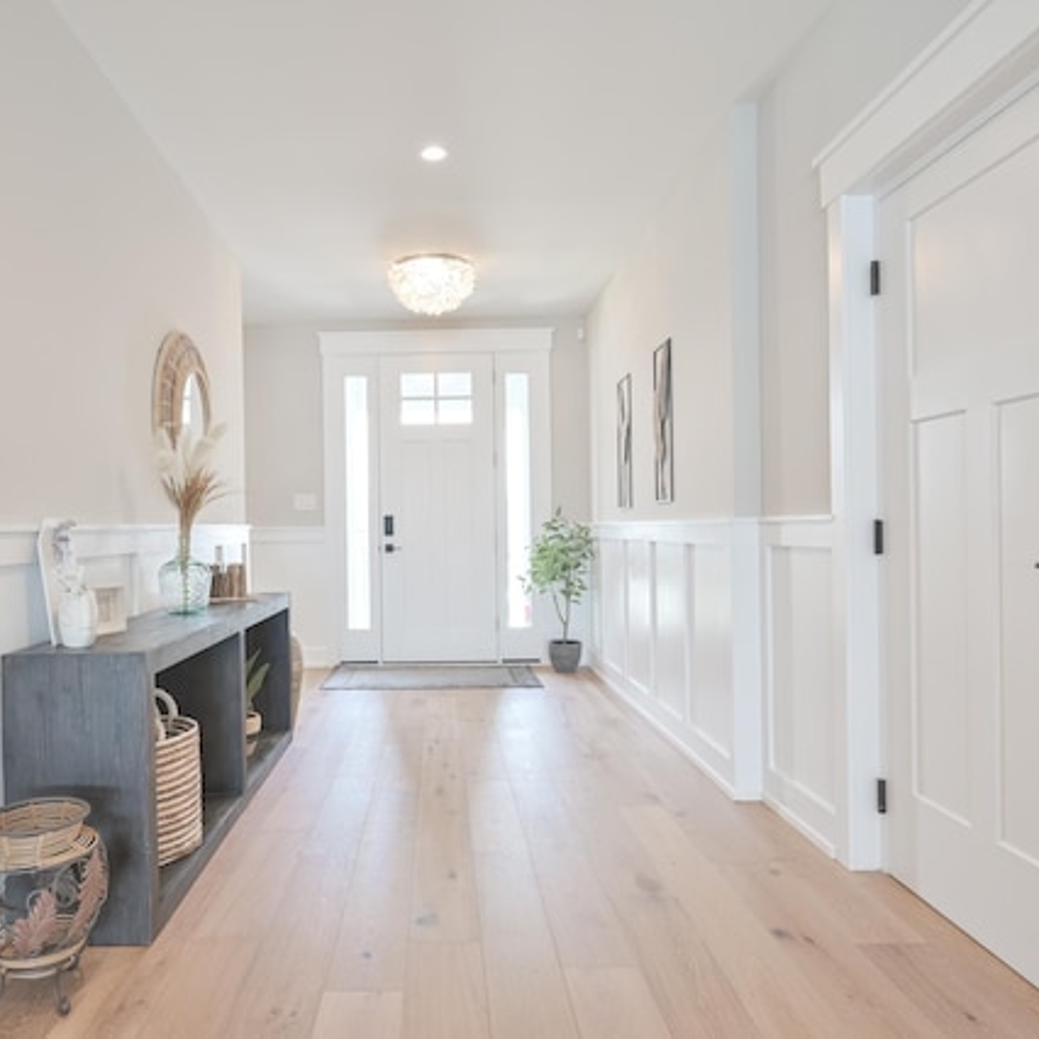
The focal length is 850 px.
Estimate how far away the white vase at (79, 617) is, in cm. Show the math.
Edge pixels: (77, 586), (77, 649)
Actual size ≈ 15.1 cm
Size in the image = 649 - 586 = 63 px
Depth = focal length × actual size / size in the image = 850 × 15.1 / 63 = 203.7 cm
